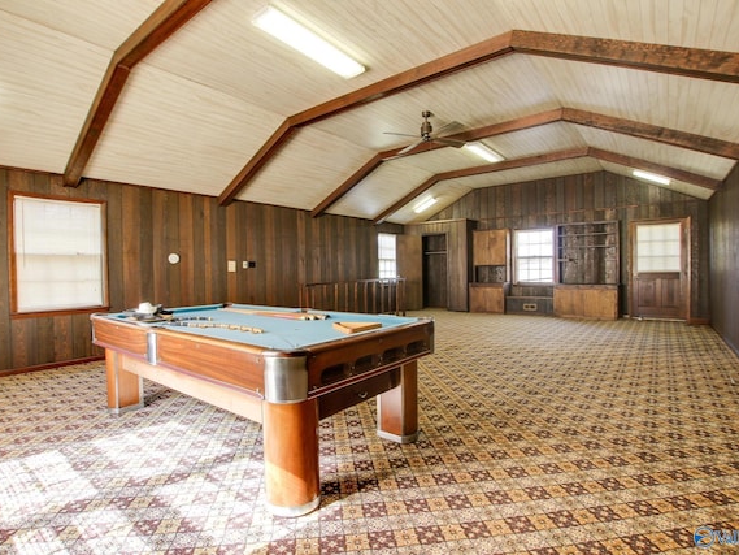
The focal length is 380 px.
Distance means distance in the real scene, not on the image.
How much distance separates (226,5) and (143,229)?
3.94 metres

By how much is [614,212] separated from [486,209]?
301 centimetres

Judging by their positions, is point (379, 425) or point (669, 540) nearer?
point (669, 540)

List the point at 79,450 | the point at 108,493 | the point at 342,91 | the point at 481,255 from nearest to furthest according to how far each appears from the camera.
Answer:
the point at 108,493
the point at 79,450
the point at 342,91
the point at 481,255

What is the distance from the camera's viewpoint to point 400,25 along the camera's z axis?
11.5 feet

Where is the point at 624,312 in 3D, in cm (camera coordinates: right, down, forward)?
(579, 80, 884)

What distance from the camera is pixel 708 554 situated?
167cm

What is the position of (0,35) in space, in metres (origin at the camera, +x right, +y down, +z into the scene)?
(-3.32, -2.17, 3.29)

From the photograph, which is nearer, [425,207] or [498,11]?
[498,11]

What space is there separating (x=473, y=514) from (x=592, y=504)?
0.64 metres

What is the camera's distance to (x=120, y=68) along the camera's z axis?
151 inches

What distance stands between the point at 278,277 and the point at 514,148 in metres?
5.40

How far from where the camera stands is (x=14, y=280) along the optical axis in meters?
4.73

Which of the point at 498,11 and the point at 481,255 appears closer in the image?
the point at 498,11

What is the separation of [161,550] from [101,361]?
4.65 metres

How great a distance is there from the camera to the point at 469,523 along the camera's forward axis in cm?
187

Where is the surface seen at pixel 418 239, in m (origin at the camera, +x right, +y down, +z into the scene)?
(1.44, -1.11, 11.24)

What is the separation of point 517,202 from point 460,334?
490 centimetres

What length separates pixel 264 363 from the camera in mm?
1809

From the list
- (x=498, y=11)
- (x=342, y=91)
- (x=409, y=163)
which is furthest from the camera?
(x=409, y=163)

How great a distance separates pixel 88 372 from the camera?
4.75m

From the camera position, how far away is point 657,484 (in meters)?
2.20

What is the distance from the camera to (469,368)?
186 inches
